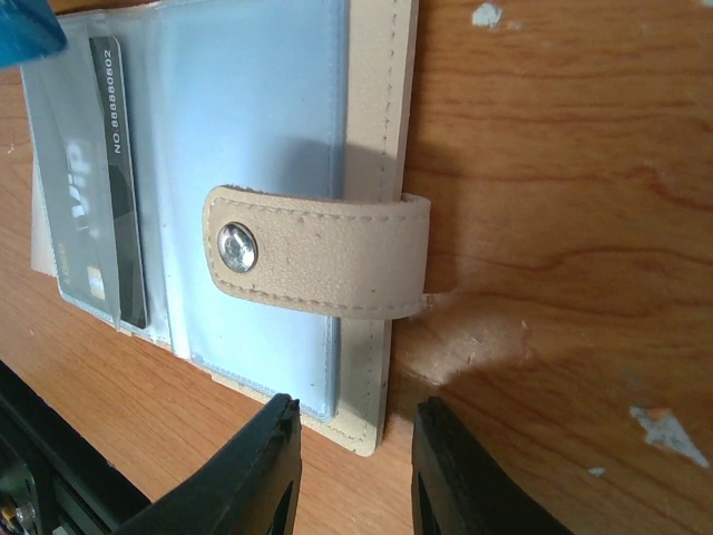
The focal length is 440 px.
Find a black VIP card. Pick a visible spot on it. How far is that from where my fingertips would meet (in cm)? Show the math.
Where the fingertips would meet: at (362, 413), depth: about 9.6 cm
Black VIP card: at (105, 47), depth: about 11.6 cm
Forward = object depth - fingertip depth = 11.6 - 9.6 = 2.0 cm
Right of the fingertips: about -6.9 cm
Down from the fingertips: about -9.1 cm
Distance = sqrt(forward^2 + right^2 + down^2) = sqrt(2.0^2 + (-6.9)^2 + (-9.1)^2) = 11.6 cm
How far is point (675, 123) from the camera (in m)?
0.062
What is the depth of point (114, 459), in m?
0.201
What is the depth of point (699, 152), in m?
0.061
